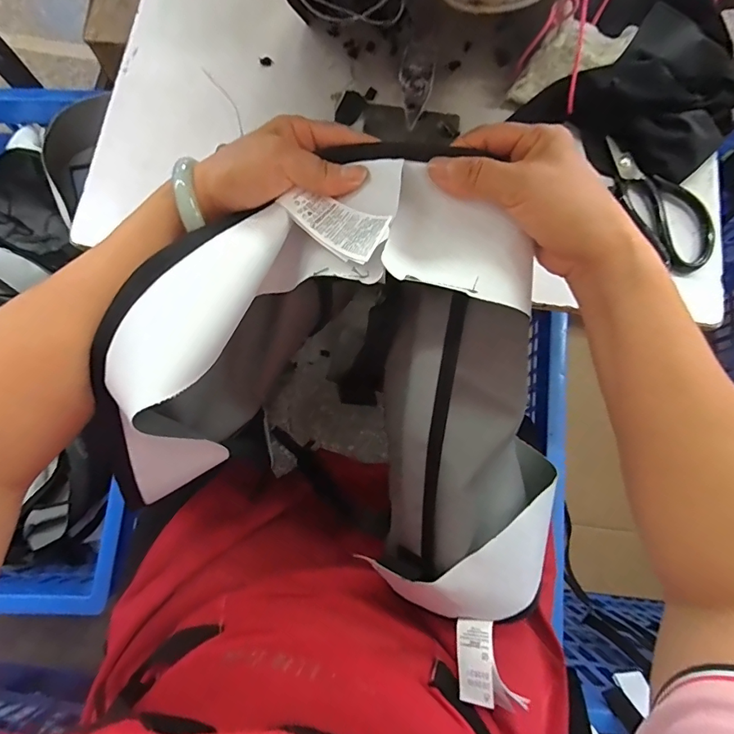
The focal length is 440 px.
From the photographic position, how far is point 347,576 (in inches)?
17.06

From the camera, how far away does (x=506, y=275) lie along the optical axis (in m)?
0.282

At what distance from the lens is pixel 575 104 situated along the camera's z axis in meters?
0.417

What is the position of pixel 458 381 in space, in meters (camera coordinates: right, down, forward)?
(0.065, 0.010, 0.310)

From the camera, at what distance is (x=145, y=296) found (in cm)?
26.3

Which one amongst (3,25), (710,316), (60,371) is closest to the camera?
(60,371)

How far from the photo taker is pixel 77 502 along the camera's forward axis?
68.7cm

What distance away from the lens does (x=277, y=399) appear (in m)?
1.071

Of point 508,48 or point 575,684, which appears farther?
point 575,684

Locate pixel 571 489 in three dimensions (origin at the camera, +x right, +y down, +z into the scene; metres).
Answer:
(0.477, 0.286, 1.019)

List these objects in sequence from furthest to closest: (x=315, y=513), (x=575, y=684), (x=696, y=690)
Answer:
(x=575, y=684) > (x=315, y=513) > (x=696, y=690)

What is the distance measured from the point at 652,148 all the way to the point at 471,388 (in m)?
0.303

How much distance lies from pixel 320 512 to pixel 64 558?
0.561 m

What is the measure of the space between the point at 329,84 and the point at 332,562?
489mm

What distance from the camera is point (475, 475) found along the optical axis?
34.8cm

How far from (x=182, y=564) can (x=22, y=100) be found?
0.873m

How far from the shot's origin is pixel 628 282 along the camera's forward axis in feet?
0.830

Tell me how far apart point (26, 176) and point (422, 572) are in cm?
98.2

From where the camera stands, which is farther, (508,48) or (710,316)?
(508,48)

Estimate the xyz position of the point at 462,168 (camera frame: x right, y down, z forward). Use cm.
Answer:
(6.0, -12.5, 27.6)

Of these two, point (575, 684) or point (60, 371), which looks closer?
point (60, 371)

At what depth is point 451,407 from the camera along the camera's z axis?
1.033ft

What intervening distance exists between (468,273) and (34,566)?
33.88 inches
